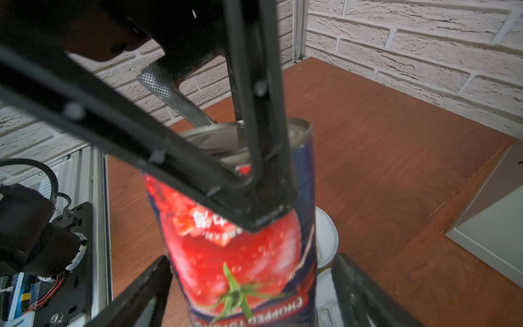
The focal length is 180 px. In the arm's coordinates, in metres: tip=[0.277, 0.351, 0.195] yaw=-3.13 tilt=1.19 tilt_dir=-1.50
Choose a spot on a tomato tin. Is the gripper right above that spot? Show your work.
Tomato tin: pixel (240, 254)
Where the gripper would land: (248, 263)
Offset right in the picture ≈ 0.004 m
Offset up in the picture ≈ -0.007 m (as if seen from straight overhead; perspective puts the point's pixel above the landing spot)
Picture right, in the arm's axes = (cos(yaw), sin(yaw)) = (cos(-3.13), sin(-3.13)) = (-1.000, -0.012)
Picture up, in the arm's axes = (-sin(yaw), cos(yaw)) = (0.012, -1.000)
Move = offset right × picture right + offset up × picture up = 0.004 × (-1.000, -0.012) + (-0.007) × (0.012, -1.000) = (-0.004, 0.007) m
Goal = tip + move = (0.277, 0.351) + (-0.004, 0.007) = (0.273, 0.358) m
Distance to move = √((-0.004)² + 0.007²) = 0.008 m
Lined up (within 0.02 m)? 0.008 < 0.02, so yes
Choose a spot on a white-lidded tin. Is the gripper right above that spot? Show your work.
White-lidded tin: pixel (325, 234)
Where the gripper would land: (248, 263)
Offset right in the picture ≈ 0.073 m
Offset up in the picture ≈ 0.056 m
Picture right, in the arm's axes = (cos(yaw), sin(yaw)) = (cos(-3.13), sin(-3.13)) = (-1.000, -0.012)
Picture up, in the arm's axes = (-sin(yaw), cos(yaw)) = (0.012, -1.000)
Move = offset right × picture right + offset up × picture up = 0.073 × (-1.000, -0.012) + 0.056 × (0.012, -1.000) = (-0.072, -0.057) m
Goal = tip + move = (0.277, 0.351) + (-0.072, -0.057) = (0.205, 0.294) m
Distance to move = √((-0.072)² + (-0.057)²) = 0.092 m
Lined up (within 0.02 m)? 0.092 ≥ 0.02, so no
